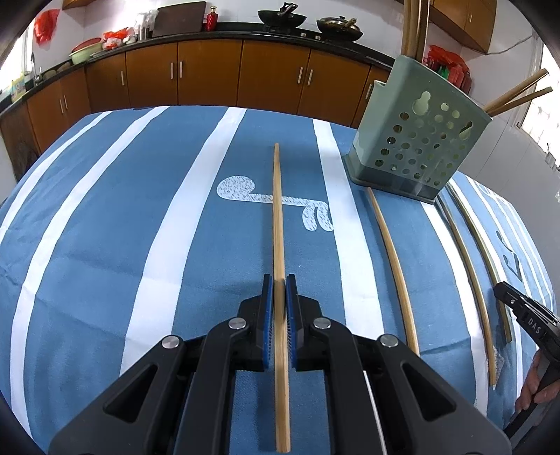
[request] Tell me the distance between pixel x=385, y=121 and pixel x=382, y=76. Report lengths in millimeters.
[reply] 1284 millimeters
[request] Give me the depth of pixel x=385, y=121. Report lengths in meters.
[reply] 0.158 meters
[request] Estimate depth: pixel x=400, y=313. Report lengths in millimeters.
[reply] 128 millimeters
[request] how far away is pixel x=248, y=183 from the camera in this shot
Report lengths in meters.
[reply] 0.186 meters
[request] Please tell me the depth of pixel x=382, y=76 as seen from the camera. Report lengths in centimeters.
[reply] 97.8 centimeters
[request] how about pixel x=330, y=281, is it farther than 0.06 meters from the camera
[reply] yes
